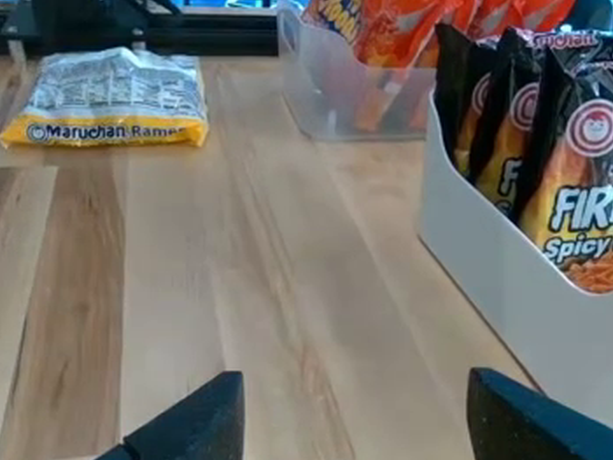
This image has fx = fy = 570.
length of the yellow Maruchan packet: 12.0 centimeters
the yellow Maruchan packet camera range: 39.4 centimeters
